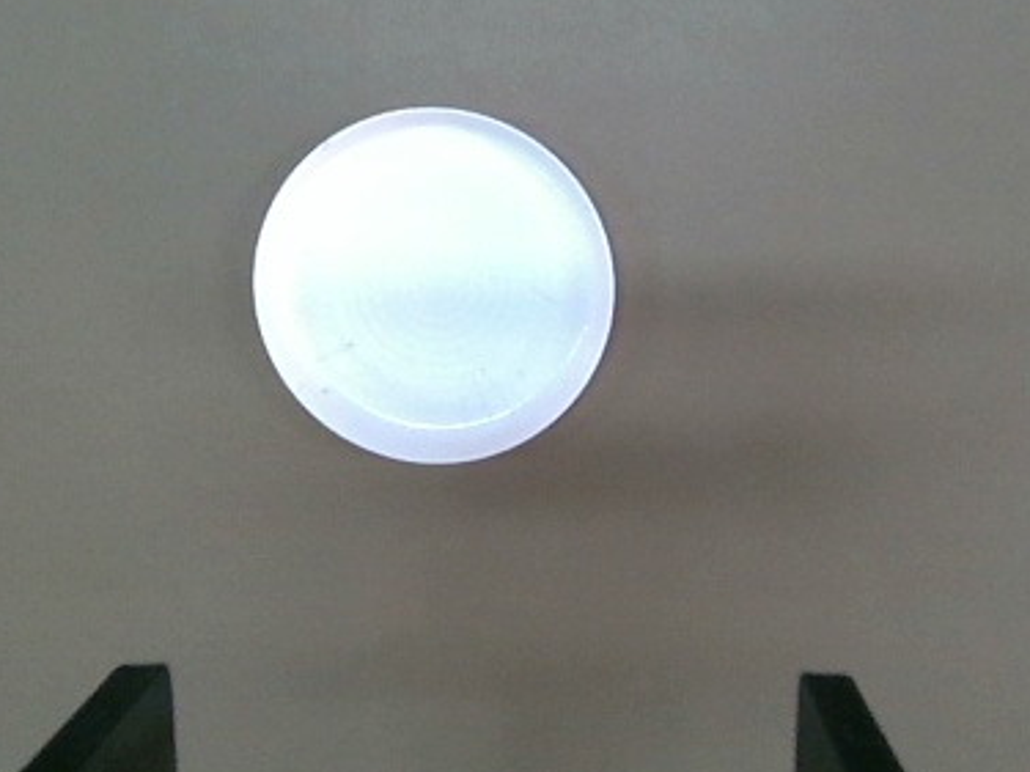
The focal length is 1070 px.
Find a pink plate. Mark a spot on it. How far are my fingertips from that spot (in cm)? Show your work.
Where the fingertips would meet: pixel (494, 699), depth ~ 16.4 cm
Pink plate: pixel (432, 284), depth ~ 55.3 cm
Forward = object depth - fingertip depth = 55.3 - 16.4 = 38.9 cm
Right of the fingertips ~ -5.7 cm
Down from the fingertips ~ -7.4 cm
Distance = sqrt(forward**2 + right**2 + down**2) = sqrt(38.9**2 + (-5.7)**2 + (-7.4)**2) = 40.0 cm
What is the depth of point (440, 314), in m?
0.555
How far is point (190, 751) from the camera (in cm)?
60.2
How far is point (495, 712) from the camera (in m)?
0.594
